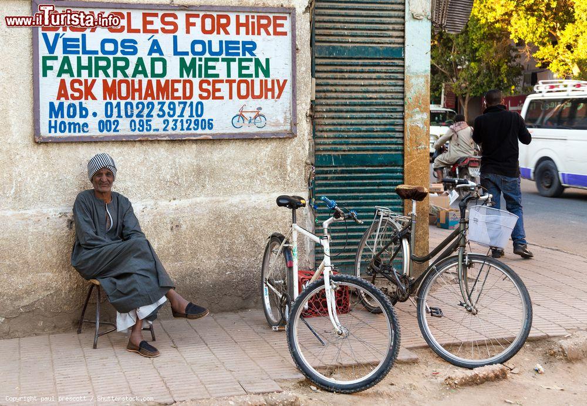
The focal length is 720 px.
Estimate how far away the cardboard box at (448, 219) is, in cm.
1046.9
